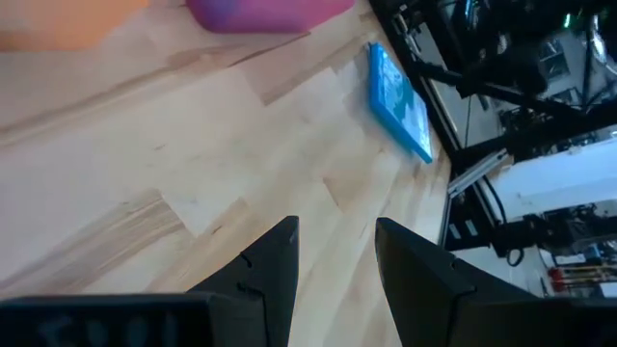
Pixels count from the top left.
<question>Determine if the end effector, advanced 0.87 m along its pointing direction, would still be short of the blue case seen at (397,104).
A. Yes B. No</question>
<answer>B</answer>
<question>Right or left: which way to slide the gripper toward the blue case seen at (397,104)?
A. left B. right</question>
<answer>B</answer>
